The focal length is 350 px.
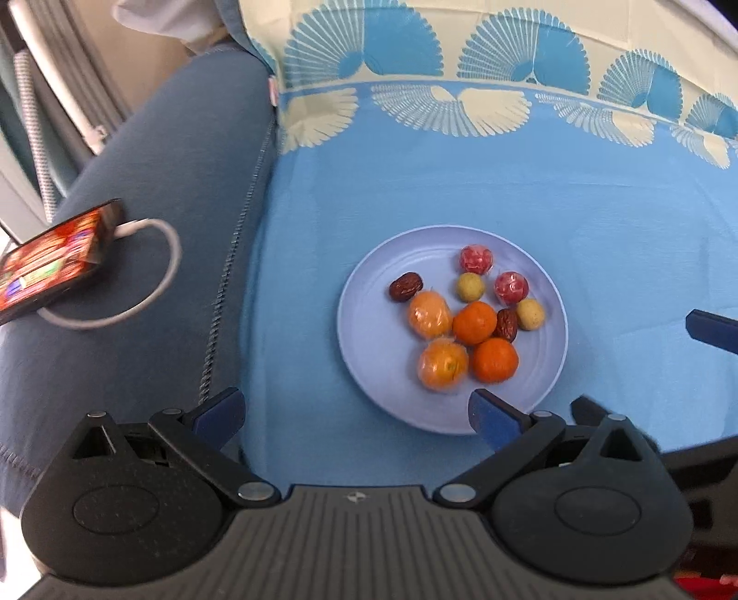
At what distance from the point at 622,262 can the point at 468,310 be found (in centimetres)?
22.1

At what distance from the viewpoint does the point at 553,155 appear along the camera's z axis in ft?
1.325

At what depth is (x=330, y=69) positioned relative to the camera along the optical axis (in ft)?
1.523

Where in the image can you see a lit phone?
[51,263]

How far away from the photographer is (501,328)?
0.881 feet

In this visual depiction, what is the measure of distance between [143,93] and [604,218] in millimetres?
1029

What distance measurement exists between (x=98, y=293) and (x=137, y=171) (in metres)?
0.136

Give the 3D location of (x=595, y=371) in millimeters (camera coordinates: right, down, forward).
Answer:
(211, 56, 251)

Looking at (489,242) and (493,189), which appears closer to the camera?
(489,242)

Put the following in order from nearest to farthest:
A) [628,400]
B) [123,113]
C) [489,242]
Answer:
[628,400] < [489,242] < [123,113]

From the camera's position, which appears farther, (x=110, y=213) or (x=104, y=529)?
(x=110, y=213)

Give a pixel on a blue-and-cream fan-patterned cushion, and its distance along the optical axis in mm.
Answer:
(461, 51), 441 mm

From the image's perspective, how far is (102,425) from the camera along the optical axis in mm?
75

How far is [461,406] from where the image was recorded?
9.98 inches

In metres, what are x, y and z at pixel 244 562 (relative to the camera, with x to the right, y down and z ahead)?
(-0.018, 0.039, 0.040)

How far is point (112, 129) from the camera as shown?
60.9cm

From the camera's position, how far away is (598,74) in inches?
16.57

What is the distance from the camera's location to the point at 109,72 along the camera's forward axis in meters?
0.549

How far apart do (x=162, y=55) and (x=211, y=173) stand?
2.105 ft

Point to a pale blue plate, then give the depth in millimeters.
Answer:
(369,351), 283 millimeters
